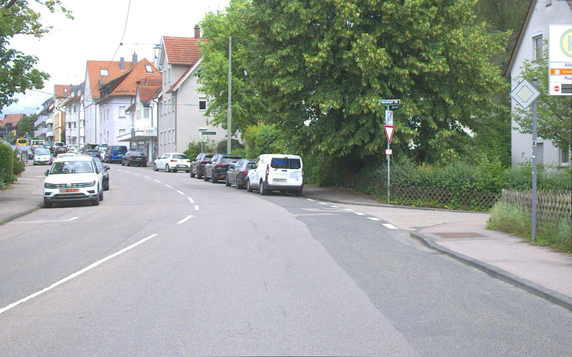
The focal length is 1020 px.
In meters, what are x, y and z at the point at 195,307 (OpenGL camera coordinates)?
(-0.91, -1.35, -10.43)

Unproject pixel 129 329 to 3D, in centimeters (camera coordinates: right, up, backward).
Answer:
(-138, -137, -910)

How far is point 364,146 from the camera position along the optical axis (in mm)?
44546

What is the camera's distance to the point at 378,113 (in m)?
43.7

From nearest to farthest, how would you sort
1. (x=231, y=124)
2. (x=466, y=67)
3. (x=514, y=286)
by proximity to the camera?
(x=514, y=286), (x=466, y=67), (x=231, y=124)

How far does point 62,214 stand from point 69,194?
10.8ft

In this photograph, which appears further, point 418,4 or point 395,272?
point 418,4

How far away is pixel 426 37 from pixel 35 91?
16059mm

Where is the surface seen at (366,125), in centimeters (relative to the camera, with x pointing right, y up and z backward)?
(352, 208, -4356)

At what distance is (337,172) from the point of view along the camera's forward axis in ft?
160

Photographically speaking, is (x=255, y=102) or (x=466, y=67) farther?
(x=255, y=102)

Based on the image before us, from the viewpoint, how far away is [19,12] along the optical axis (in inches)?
1398

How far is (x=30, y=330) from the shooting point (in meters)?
9.38

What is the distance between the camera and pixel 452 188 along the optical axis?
39948 millimetres

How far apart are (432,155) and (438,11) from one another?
21.4 feet

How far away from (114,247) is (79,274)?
175 inches

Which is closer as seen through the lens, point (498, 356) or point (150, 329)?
point (498, 356)

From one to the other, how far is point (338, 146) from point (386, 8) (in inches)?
238

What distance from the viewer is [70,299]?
11.5m

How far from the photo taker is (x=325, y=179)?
169 feet

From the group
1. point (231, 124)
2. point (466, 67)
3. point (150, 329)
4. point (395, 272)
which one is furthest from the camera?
point (231, 124)

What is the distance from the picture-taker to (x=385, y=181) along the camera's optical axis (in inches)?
1696

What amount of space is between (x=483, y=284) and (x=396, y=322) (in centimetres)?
362
